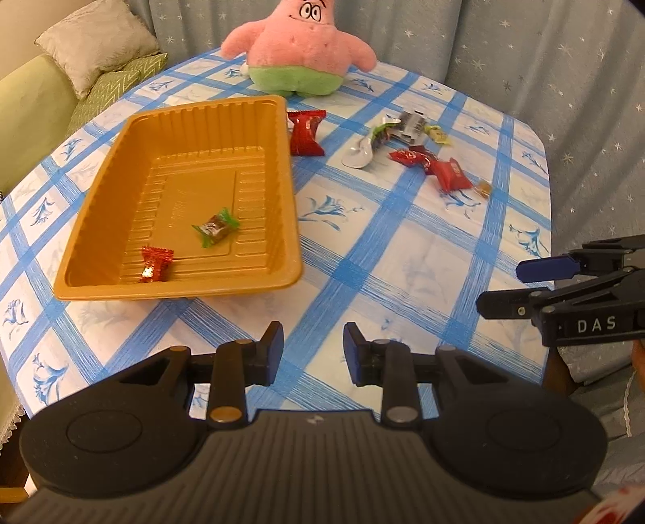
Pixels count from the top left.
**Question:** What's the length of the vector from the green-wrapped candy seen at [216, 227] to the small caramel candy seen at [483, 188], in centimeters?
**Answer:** 32.6 centimeters

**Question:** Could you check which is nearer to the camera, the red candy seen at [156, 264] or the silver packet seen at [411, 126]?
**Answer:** the red candy

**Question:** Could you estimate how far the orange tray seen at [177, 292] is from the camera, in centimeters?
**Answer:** 18.8 centimeters

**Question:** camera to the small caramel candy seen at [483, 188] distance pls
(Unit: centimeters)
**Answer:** 34.0 centimeters

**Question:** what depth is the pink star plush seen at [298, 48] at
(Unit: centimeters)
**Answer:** 35.7 centimeters

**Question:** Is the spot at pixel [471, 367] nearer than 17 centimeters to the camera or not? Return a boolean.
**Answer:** true

